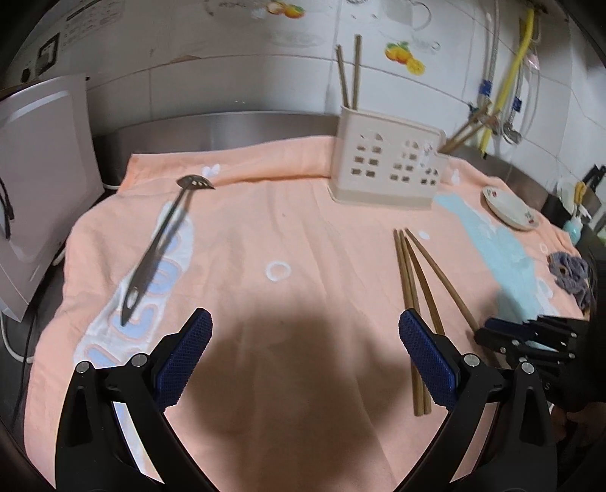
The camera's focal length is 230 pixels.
> Give the depth of the spot at pixel <226, 214> relative to the camera. Answer in m. Just the number.
0.294
> Looking at this photo, is the spot at pixel <427, 157> farther from the camera than the spot at pixel <392, 313>? Return a boolean.
True
> What's the depth to the spot at pixel <311, 73> (m)? Just the number.
0.330
> I'm trying to figure out if the spot at pixel <119, 195> or the spot at pixel <413, 184> is closer to the camera. Which?
spot at pixel <119, 195>
